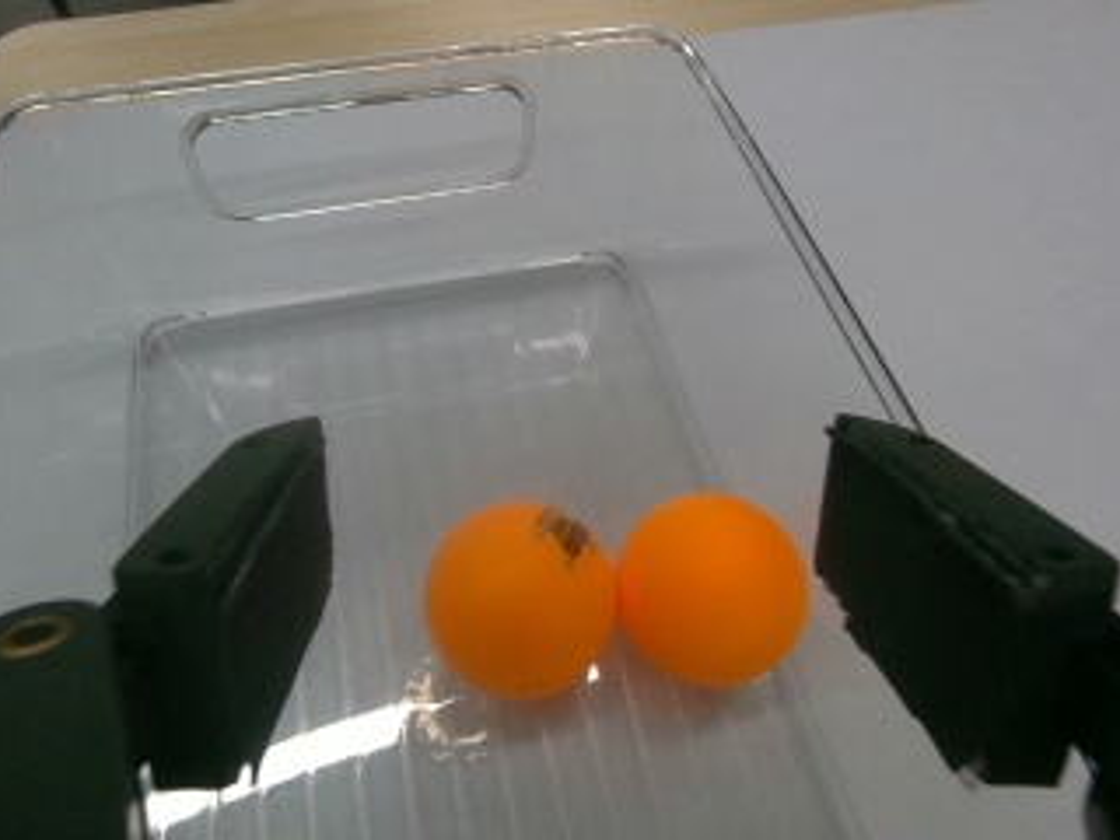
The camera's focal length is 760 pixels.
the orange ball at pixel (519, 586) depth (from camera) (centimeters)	14.4
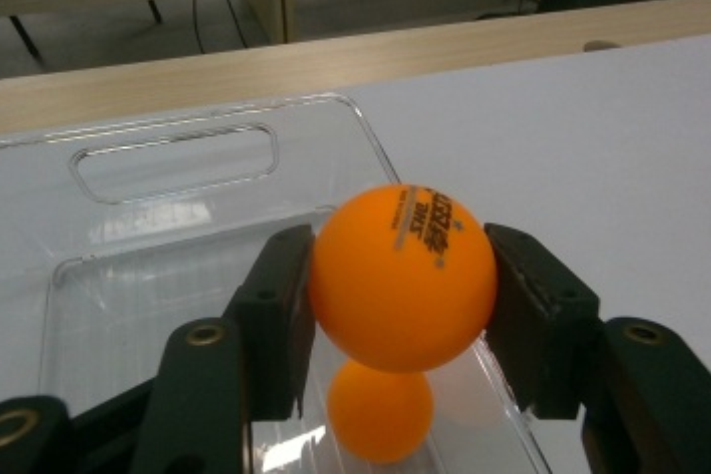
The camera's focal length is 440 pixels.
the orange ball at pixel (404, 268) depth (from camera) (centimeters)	7.1
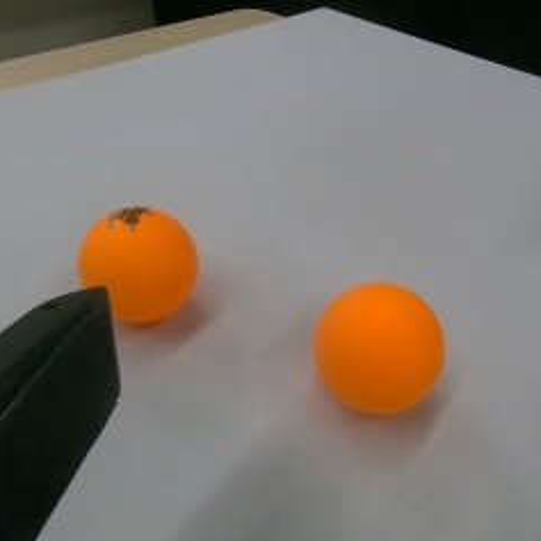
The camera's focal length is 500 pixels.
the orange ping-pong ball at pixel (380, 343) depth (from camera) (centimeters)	13.7
